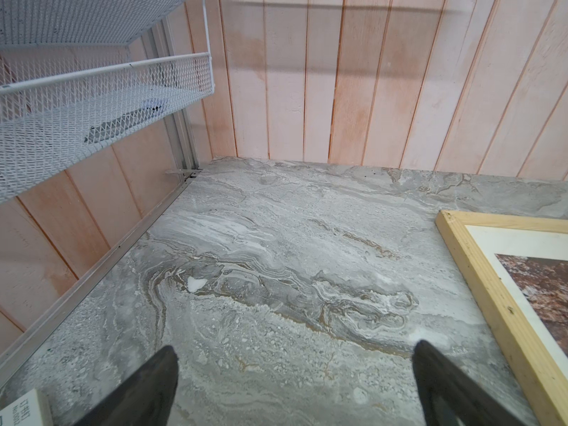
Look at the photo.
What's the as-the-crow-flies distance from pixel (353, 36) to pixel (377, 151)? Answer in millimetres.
179 mm
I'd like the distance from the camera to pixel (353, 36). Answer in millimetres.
372 mm
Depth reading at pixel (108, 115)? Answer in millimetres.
242 mm
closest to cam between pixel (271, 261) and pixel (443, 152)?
pixel (271, 261)
